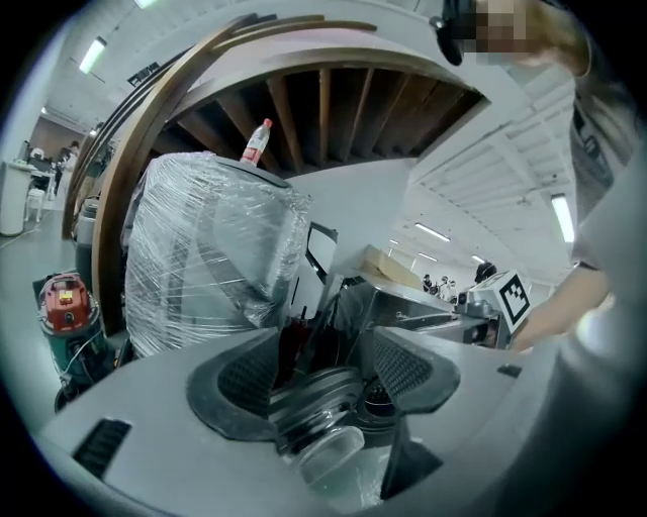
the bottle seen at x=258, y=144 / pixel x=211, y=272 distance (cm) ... 46.9
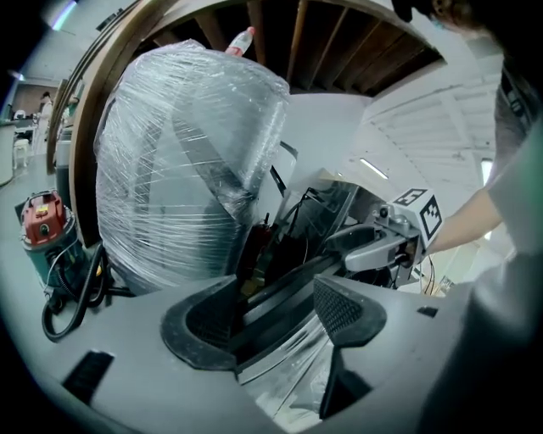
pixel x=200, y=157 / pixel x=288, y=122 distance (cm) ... 149.4
